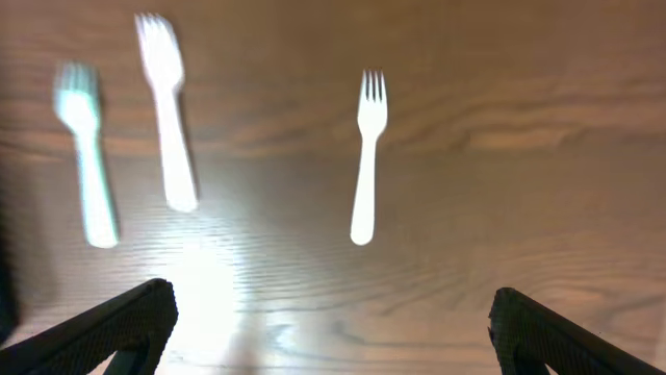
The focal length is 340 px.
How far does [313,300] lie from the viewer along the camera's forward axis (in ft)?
1.14

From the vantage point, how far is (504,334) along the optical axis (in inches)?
3.50

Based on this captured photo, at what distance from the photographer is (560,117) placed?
1.055 ft

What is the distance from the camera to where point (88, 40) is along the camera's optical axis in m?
0.27

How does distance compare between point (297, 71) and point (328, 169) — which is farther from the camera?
point (328, 169)

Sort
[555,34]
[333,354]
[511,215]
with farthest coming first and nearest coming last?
[333,354] > [511,215] > [555,34]

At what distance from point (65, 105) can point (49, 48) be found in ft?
0.15

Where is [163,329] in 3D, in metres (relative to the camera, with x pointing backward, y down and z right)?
(-0.093, 0.040, -0.046)

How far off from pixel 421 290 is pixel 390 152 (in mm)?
153

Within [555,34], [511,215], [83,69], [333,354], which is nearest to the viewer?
[83,69]

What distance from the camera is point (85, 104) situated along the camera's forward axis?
0.882 ft

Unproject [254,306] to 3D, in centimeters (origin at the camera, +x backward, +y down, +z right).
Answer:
(-34.3, 12.3, -7.7)

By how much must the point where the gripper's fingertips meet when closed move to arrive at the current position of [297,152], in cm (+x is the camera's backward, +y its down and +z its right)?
(-21.1, -6.5, -2.9)

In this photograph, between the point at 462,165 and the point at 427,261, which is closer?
the point at 462,165

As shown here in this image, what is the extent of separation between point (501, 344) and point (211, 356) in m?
0.34

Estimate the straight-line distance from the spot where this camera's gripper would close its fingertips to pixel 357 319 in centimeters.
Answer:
28.6

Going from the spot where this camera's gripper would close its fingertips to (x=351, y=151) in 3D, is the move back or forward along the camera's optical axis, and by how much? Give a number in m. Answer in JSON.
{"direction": "forward", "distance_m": 0.216}

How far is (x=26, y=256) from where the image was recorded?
1.006 ft

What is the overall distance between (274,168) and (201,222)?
0.09 m

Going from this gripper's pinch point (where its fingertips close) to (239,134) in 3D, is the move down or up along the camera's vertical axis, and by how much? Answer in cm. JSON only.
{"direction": "up", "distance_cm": 8.0}

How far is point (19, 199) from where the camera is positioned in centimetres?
29.3

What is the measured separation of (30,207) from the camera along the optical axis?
0.970ft

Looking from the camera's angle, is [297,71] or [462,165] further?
[462,165]

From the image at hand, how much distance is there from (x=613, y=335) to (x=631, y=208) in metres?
0.16

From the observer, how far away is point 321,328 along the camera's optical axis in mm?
358

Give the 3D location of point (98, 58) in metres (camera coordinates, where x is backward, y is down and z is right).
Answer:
(-0.270, -0.103, -0.187)

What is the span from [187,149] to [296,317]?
0.20 m
